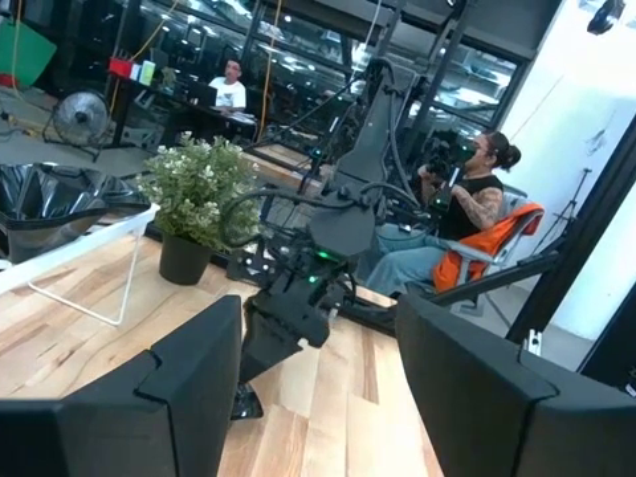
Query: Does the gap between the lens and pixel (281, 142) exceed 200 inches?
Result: no
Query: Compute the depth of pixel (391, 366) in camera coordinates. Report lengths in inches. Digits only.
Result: 25.7
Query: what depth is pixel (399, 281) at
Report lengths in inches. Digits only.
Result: 89.5
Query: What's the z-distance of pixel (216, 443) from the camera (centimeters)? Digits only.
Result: 8.1
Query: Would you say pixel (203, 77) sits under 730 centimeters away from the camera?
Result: yes
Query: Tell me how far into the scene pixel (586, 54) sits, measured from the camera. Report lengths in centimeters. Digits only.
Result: 352.6
